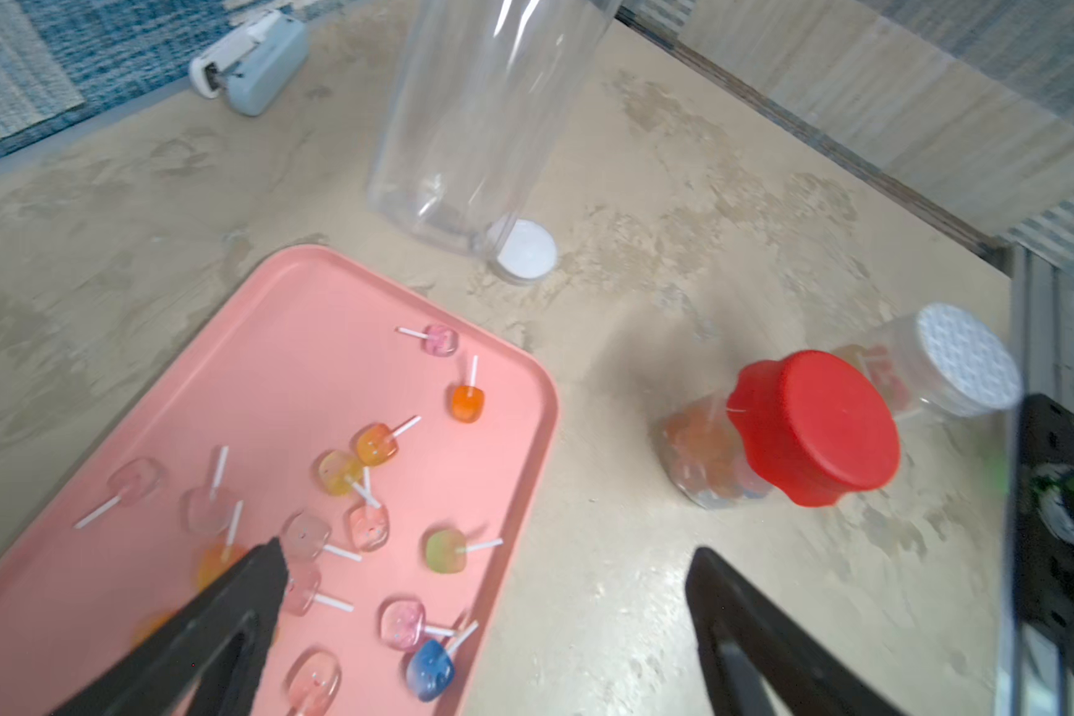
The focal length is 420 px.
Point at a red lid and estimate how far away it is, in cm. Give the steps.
Pixel: (809, 413)
Opposite edges: (745, 450), (884, 401)
Size in the image = sqrt((884 - 745)**2 + (450 - 401)**2) = 147 px
True size ~ 6.9 cm
Depth = focal length * true size / size in the image = 420 * 6.9 / 147 = 19.7 cm
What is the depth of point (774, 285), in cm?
36.7
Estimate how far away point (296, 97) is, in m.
0.366
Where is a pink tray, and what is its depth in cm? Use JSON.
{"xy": [298, 367], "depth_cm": 26.0}
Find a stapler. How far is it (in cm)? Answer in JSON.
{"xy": [253, 60], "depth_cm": 33.7}
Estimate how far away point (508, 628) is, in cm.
22.1
